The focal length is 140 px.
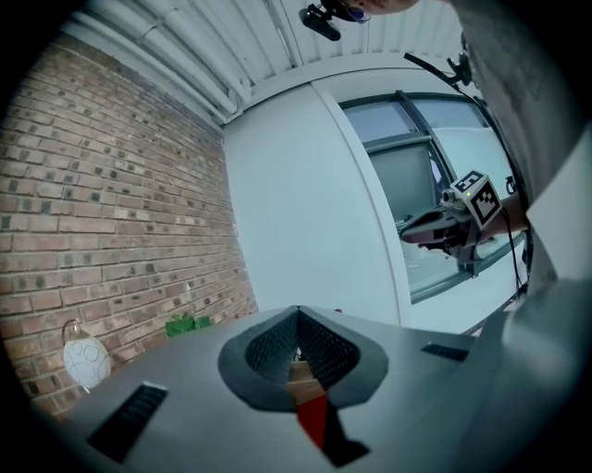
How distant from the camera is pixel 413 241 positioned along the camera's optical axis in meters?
0.22

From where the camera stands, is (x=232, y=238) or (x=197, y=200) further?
(x=232, y=238)

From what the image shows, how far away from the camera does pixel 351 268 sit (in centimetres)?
90.3

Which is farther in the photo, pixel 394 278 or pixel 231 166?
pixel 231 166

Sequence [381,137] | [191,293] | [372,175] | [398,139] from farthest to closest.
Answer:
[381,137]
[398,139]
[372,175]
[191,293]

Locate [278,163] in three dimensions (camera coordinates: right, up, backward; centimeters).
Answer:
(-14.5, 60.5, -105.3)

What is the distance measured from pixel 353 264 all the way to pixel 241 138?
1518 millimetres

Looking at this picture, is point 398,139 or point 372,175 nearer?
point 372,175

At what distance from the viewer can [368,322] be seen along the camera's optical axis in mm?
75

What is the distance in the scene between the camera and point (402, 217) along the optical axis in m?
1.32

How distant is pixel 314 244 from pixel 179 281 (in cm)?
83.2

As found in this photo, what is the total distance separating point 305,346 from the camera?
0.303 feet

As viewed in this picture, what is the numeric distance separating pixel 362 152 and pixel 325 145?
28.5 centimetres

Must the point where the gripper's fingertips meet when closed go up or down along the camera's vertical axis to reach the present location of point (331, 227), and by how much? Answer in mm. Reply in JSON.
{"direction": "up", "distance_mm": 121}

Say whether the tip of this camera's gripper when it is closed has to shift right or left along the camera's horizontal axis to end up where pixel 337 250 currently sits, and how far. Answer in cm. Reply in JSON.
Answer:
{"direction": "right", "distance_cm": 26.6}

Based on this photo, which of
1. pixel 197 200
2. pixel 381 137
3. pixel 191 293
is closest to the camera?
pixel 191 293

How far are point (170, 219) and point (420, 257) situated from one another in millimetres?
2055

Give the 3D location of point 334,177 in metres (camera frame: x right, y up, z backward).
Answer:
(0.268, 0.428, -0.941)

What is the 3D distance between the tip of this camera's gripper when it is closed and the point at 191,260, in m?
0.81

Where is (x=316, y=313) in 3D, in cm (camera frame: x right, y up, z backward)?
(1.5, -5.7, -9.7)

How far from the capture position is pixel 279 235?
1040mm

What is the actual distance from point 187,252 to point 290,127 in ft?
4.04

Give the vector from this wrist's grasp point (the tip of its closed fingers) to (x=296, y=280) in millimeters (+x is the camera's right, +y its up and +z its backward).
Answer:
(-11, -262, -894)

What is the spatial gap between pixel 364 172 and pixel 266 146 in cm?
84.0

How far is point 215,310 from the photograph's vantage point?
699mm

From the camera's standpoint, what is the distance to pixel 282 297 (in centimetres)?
103.3

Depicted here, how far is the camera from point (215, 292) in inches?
29.58
